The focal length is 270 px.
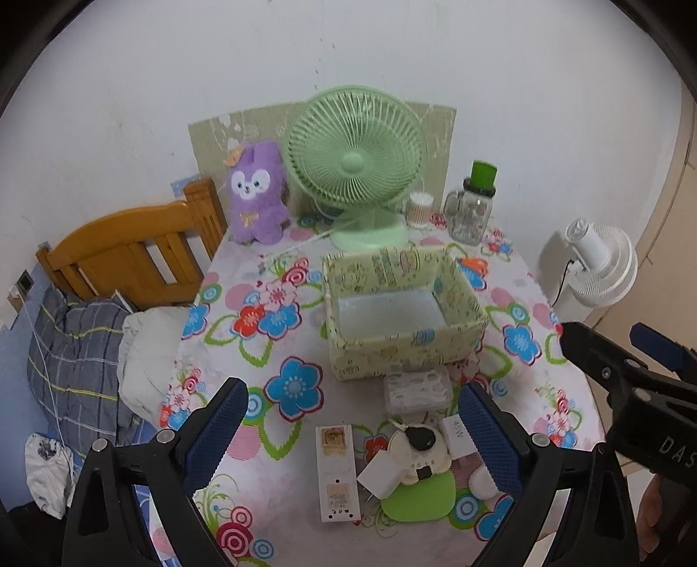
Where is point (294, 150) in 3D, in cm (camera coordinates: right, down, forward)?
(-8.6, -23.1, 34.8)

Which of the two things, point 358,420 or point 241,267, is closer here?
point 358,420

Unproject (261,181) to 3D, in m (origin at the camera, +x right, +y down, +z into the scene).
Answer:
(-0.183, -0.252, 0.482)

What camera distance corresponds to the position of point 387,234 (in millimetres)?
546

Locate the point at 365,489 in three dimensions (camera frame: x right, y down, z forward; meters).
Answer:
(0.016, 0.219, 0.264)

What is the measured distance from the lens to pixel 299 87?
39.9 centimetres

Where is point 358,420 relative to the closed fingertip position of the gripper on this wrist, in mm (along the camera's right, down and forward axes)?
(9, 114, 193)

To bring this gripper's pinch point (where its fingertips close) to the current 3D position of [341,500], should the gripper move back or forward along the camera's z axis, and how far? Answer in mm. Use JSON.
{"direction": "forward", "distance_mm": 110}

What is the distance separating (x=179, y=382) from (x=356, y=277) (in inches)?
13.01

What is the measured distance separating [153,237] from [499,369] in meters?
0.866

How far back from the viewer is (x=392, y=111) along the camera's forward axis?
28.8cm

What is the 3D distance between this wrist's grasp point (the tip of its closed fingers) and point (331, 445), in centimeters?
20.2

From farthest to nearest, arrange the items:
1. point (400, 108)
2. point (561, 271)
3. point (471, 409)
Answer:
1. point (561, 271)
2. point (400, 108)
3. point (471, 409)

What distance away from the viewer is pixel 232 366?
37.3 centimetres

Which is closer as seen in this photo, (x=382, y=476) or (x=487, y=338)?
(x=382, y=476)

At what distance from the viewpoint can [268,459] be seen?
0.937ft

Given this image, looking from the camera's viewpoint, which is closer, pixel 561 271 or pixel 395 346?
pixel 395 346

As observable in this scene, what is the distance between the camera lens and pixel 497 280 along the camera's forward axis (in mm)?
486

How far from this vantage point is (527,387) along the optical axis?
0.336 metres

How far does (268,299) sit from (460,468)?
40.2 cm

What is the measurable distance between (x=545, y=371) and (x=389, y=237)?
397 mm

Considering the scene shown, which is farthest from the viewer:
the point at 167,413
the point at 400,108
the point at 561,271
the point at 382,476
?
the point at 561,271

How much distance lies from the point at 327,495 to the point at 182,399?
25.5cm

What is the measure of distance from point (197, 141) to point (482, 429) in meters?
0.683

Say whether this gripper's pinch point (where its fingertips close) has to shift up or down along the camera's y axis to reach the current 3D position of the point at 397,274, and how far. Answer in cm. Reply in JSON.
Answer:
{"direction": "up", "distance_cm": 8.3}

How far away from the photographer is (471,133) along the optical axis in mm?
484

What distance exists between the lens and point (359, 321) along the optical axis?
41.4 cm
